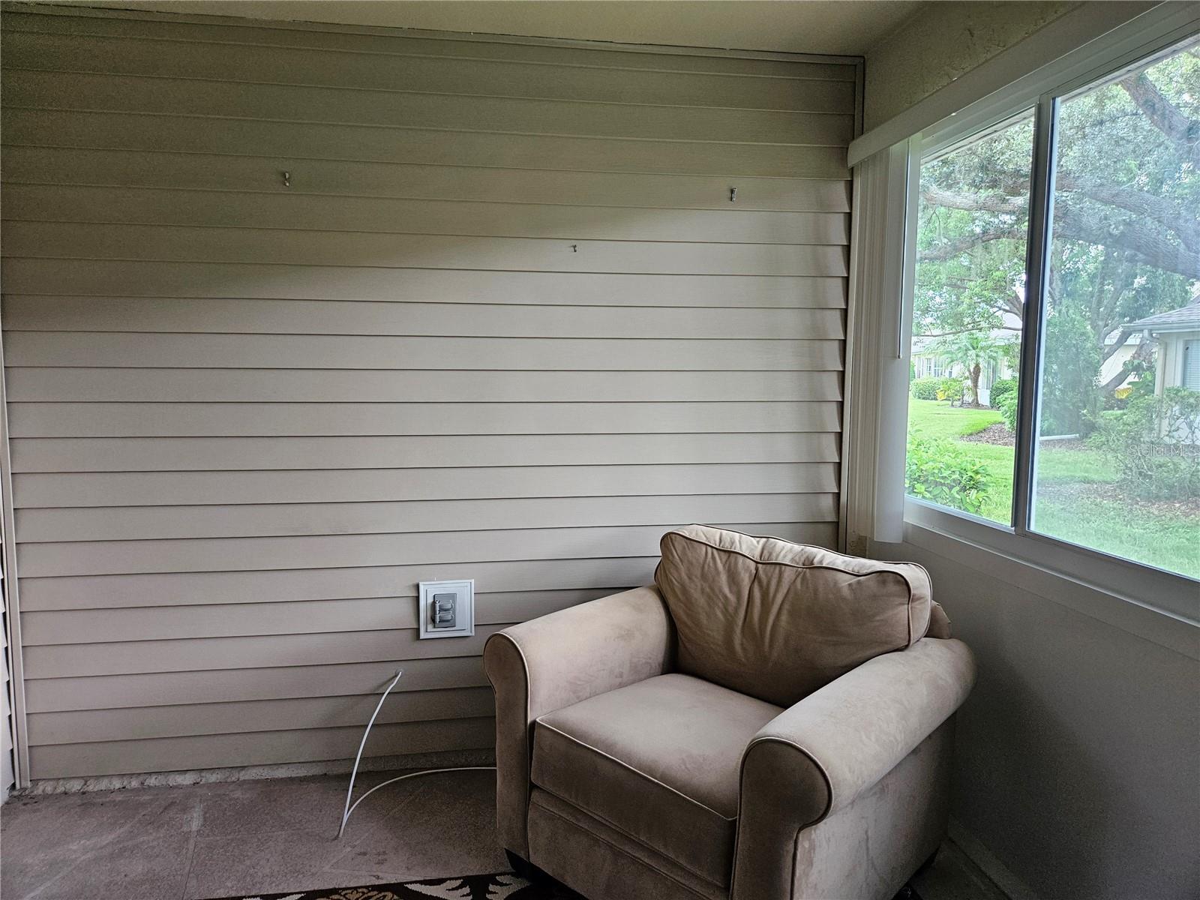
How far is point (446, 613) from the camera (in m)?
2.736
